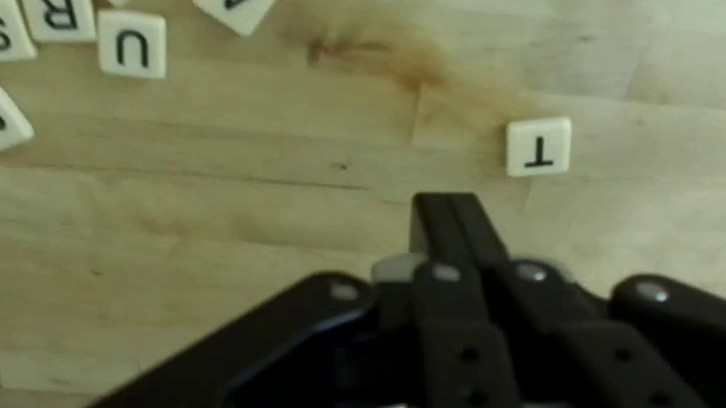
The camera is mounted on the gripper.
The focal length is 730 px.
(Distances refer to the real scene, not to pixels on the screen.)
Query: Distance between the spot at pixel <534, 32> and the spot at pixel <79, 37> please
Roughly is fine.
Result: In the real scene, the spot at pixel <534, 32> and the spot at pixel <79, 37> are separated by 13cm, point to point.
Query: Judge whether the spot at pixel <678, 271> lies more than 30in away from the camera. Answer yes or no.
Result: No
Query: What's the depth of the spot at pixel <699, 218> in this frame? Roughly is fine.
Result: Seen from the camera, the spot at pixel <699, 218> lies at a depth of 25cm.
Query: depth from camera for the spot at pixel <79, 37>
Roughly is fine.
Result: From the lens, the spot at pixel <79, 37> is about 20cm away.
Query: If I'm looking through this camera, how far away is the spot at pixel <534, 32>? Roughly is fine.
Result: The camera sees the spot at pixel <534, 32> at a depth of 21cm.
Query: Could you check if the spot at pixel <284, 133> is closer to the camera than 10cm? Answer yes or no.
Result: No
